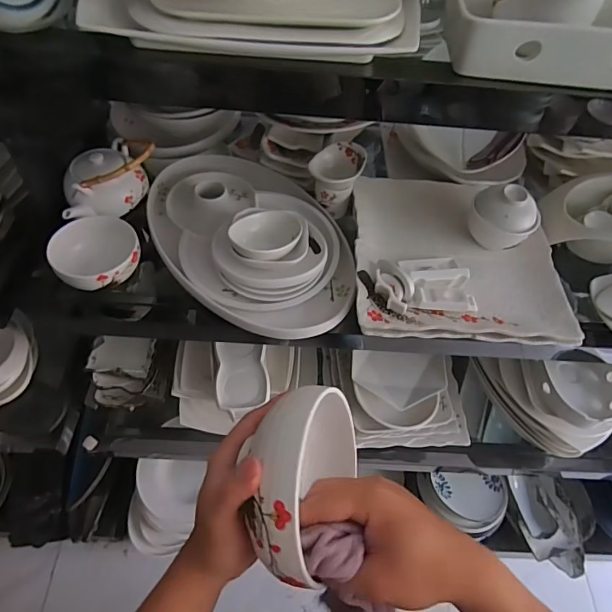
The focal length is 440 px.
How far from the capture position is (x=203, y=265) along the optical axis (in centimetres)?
69.9

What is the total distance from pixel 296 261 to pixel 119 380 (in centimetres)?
47.6

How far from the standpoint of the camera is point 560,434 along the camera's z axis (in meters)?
0.844

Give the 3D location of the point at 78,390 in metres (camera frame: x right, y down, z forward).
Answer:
(-0.546, 0.201, 1.048)

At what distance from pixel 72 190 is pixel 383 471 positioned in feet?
3.415

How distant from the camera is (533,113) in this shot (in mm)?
1709

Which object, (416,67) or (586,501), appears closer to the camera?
(416,67)

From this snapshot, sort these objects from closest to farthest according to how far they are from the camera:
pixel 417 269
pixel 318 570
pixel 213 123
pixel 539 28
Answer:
pixel 318 570 → pixel 539 28 → pixel 417 269 → pixel 213 123

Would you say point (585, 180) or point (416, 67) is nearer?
point (416, 67)

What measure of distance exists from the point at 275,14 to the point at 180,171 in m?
0.426

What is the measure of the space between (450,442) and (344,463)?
1.966 ft

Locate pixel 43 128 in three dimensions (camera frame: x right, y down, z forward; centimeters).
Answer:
(-51.6, -35.0, 86.2)

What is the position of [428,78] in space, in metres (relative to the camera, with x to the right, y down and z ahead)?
(0.140, -0.260, 0.501)

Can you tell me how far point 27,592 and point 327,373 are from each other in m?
1.698

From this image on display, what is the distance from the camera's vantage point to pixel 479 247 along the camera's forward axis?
753 mm

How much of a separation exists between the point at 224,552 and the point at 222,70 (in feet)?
5.276

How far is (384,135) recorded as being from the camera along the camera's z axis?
944mm

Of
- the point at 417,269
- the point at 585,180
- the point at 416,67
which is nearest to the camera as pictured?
the point at 416,67

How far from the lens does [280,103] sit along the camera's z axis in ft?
3.581

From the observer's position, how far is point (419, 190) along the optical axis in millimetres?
825

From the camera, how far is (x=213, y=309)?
66.7 centimetres

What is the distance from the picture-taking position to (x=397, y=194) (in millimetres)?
818

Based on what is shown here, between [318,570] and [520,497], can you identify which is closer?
[318,570]
